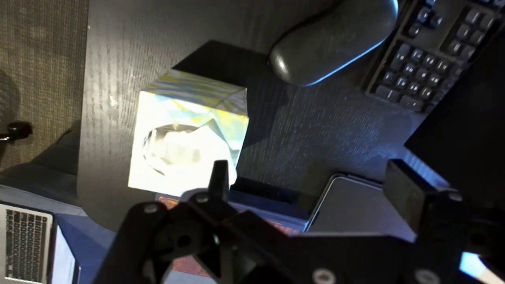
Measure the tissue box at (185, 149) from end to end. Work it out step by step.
Actual span: about 15.8 cm
Endpoints: (176, 196), (200, 76)
Apparent span = sqrt((200 - 176)^2 + (196 - 76)^2) = 122 px
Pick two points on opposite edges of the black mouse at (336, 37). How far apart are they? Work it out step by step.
Actual span: about 6.5 cm
Endpoints: (324, 16), (350, 62)
Apparent span = sqrt((350 - 324)^2 + (62 - 16)^2) = 53 px
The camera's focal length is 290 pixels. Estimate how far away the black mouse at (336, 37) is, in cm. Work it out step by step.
Distance = focal length * actual span / apparent span = 290 * 6.5 / 53 = 35.6 cm
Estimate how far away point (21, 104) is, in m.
1.147
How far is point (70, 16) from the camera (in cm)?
102.2
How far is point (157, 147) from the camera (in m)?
0.303
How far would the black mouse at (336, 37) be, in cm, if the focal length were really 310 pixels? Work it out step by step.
Distance = focal length * actual span / apparent span = 310 * 6.5 / 53 = 38.0 cm
